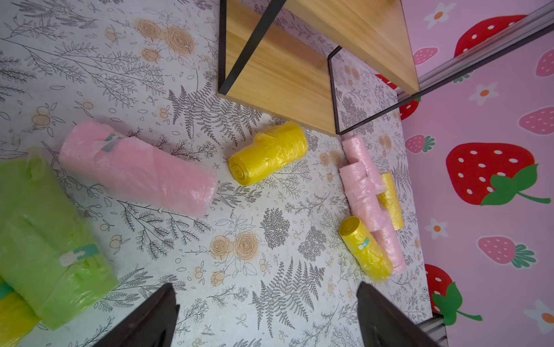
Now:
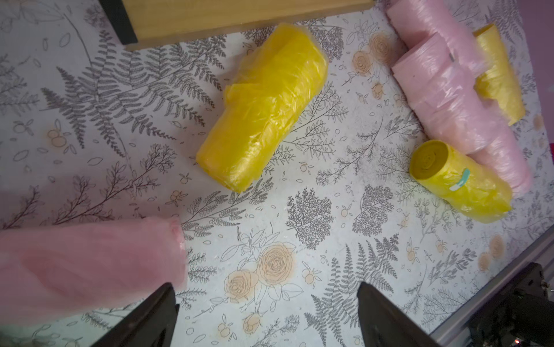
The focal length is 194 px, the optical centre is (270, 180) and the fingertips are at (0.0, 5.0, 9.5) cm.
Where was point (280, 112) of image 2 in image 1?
[281, 155]
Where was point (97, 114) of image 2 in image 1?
[188, 113]
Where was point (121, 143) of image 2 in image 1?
[193, 132]
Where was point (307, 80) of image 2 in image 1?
[297, 149]
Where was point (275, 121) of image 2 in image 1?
[278, 158]
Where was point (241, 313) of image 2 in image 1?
[214, 267]
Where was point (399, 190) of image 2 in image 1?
[330, 240]
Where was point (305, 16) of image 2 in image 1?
[302, 124]
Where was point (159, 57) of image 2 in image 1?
[228, 105]
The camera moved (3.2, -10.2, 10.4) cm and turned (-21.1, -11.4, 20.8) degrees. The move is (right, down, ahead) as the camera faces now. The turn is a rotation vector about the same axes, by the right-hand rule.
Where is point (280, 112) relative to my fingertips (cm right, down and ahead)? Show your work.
Match in image 1: (281, 155)
Lens distortion: small
Without the rotation = (281, 155) rotated by (21.1, 11.4, -20.8) degrees = (299, 64)
Shift in y = 64 - 112 = -48 px
Pixels from centre = 64 - 180 = -116 px
Depth = (focal length × move down - pixels from centre × move ahead) / shift = (194 × (-10.2) - (-116) × 10.4) / (-48) = (-1978.8 - (-1206.4)) / (-48) = -772.4 / (-48) = 16.1 cm
Right of the camera ≈ 0.9 cm
Down from the camera ≈ -5.3 cm
From the fingertips = (right, down, depth) - fingertips = (0.9, -5.3, 16.1) - (0.0, 5.0, 9.5) = (0.9, -10.3, 6.6) cm
Would the fingertips close on that exact spot? no
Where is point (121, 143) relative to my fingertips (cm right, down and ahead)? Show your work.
Match in image 1: (193, 132)
Lens distortion: small
Without the rotation = (193, 132) rotated by (21.1, 11.4, -20.8) degrees = (201, 81)
Shift in x = 201 - 121 = 80 px
Pixels from centre = 201 - 270 = -69 px
Depth = (focal length × move right - pixels from centre × move ahead) / shift = (194 × 3.2 - (-69) × 10.4) / 80 = (620.8 - (-717.6)) / 80 = 1338.4 / 80 = 16.7 cm
Right of the camera ≈ -12.8 cm
Down from the camera ≈ -3.0 cm
From the fingertips = (right, down, depth) - fingertips = (-12.8, -3.0, 16.7) - (0.0, 5.0, 9.5) = (-12.8, -8.0, 7.2) cm
Would the fingertips close on that exact spot? no
